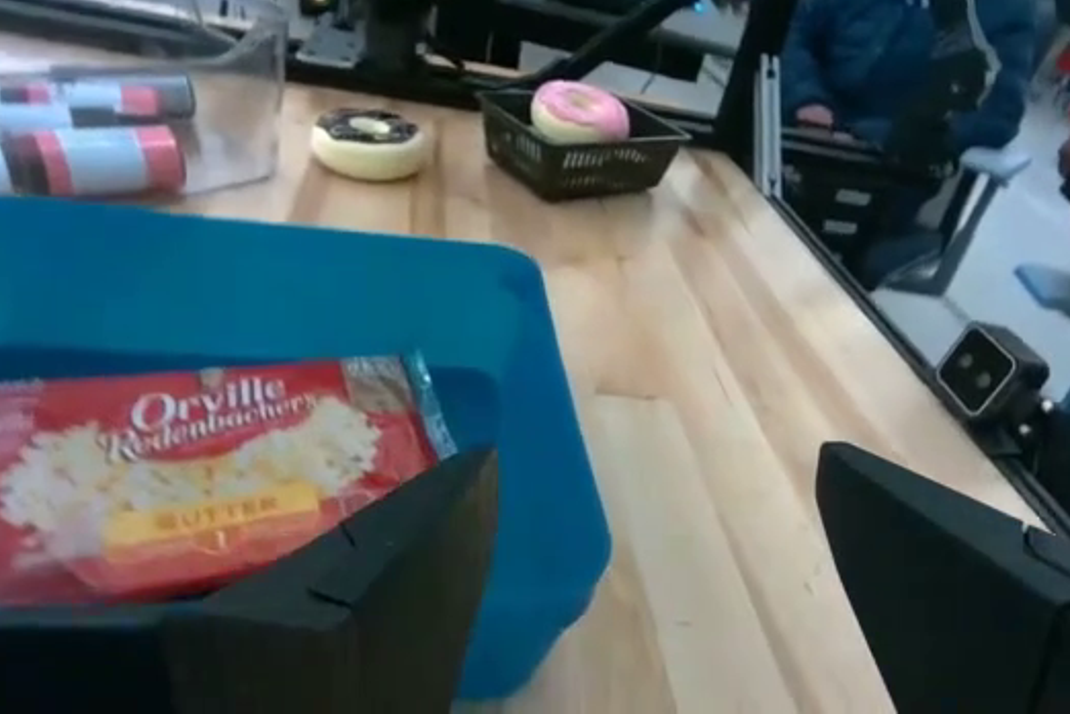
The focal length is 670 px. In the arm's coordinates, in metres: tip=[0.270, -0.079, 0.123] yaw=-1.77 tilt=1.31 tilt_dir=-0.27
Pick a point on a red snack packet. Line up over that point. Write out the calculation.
Red snack packet: at (142, 485)
Where the gripper would land: below the picture
Gap right in the picture ≈ -0.143 m
Gap up in the picture ≈ 0.077 m
Picture right, in the arm's axes = (cos(yaw), sin(yaw)) = (cos(-1.77), sin(-1.77)) = (-0.198, -0.980)
Picture up, in the arm's axes = (-sin(yaw), cos(yaw)) = (0.980, -0.198)
Move = gap right × picture right + gap up × picture up = -0.143 × (-0.198, -0.980) + 0.077 × (0.980, -0.198) = (0.104, 0.125) m
Target = tip + move = (0.270, -0.079) + (0.104, 0.125) = (0.374, 0.046) m
Distance to move = √(0.104² + 0.125²) = 0.163 m
Lined up already (within 0.02 m)? 0.163 ≥ 0.02, so no
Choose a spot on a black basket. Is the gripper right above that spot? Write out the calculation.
Black basket: at (566, 171)
Where the gripper would land: below the picture
Gap right in the picture ≈ -0.013 m
Gap up in the picture ≈ 0.422 m
Picture right, in the arm's axes = (cos(yaw), sin(yaw)) = (cos(-1.77), sin(-1.77)) = (-0.198, -0.980)
Picture up, in the arm's axes = (-sin(yaw), cos(yaw)) = (0.980, -0.198)
Move = gap right × picture right + gap up × picture up = -0.013 × (-0.198, -0.980) + 0.422 × (0.980, -0.198) = (0.416, -0.071) m
Target = tip + move = (0.270, -0.079) + (0.416, -0.071) = (0.686, -0.150) m
Distance to move = √(0.416² + (-0.071)²) = 0.422 m
Lined up (within 0.02 m)? 0.422 ≥ 0.02, so no
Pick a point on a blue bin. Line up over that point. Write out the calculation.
Blue bin: at (89, 290)
Where the gripper would land: below the picture
Gap right in the picture ≈ -0.206 m
Gap up in the picture ≈ 0.160 m
Picture right, in the arm's axes = (cos(yaw), sin(yaw)) = (cos(-1.77), sin(-1.77)) = (-0.198, -0.980)
Picture up, in the arm's axes = (-sin(yaw), cos(yaw)) = (0.980, -0.198)
Move = gap right × picture right + gap up × picture up = -0.206 × (-0.198, -0.980) + 0.160 × (0.980, -0.198) = (0.198, 0.170) m
Target = tip + move = (0.270, -0.079) + (0.198, 0.170) = (0.468, 0.091) m
Distance to move = √(0.198² + 0.170²) = 0.261 m
Lined up already (within 0.02 m)? 0.261 ≥ 0.02, so no
